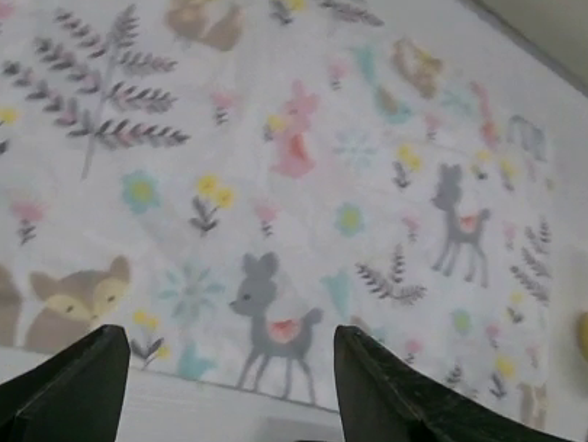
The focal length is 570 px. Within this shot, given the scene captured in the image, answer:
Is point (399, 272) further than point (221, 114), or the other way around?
point (399, 272)

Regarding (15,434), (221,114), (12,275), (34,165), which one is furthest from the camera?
(221,114)

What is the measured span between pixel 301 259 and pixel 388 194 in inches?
4.35

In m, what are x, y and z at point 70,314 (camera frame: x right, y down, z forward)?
(-0.121, 0.050, 0.296)

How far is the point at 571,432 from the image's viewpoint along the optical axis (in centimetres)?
55.4

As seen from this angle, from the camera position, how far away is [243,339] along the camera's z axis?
35.7cm

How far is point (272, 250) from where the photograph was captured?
387 mm

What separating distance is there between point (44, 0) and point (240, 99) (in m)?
0.14

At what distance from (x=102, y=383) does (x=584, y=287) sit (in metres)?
0.62

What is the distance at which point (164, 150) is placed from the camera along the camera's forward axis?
354 millimetres

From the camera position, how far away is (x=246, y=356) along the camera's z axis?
1.168 ft

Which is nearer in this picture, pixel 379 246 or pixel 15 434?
pixel 15 434

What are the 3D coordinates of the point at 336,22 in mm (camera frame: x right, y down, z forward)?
(33, -159, 478)

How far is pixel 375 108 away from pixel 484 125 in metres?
0.15

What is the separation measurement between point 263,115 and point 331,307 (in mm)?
144

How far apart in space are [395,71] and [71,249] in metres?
0.33

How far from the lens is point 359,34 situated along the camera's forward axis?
19.41 inches

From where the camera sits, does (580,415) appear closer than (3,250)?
No

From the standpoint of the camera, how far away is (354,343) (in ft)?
0.41

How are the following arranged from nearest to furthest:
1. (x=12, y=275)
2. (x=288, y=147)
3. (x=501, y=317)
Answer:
(x=12, y=275), (x=288, y=147), (x=501, y=317)

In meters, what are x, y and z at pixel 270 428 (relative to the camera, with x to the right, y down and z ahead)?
(-0.015, 0.133, 0.355)

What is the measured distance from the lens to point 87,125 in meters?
0.33

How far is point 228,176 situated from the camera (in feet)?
1.24
